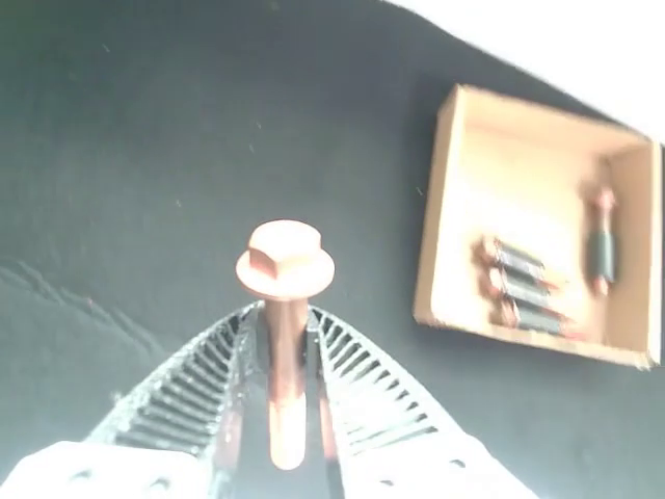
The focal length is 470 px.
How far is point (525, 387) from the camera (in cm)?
31.5
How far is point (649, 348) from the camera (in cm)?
29.6
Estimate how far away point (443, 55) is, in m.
0.349
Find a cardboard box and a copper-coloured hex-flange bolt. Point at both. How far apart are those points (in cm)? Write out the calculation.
Cardboard box: pixel (515, 163), depth ≈ 33.6 cm
Copper-coloured hex-flange bolt: pixel (285, 267), depth ≈ 10.1 cm
Gap across the image ≈ 15.7 cm
Depth gap = 33.6 - 10.1 = 23.5 cm
Distance = sqrt(gap across the image^2 + depth gap^2) = sqrt(15.7^2 + 23.5^2) = 28.3 cm
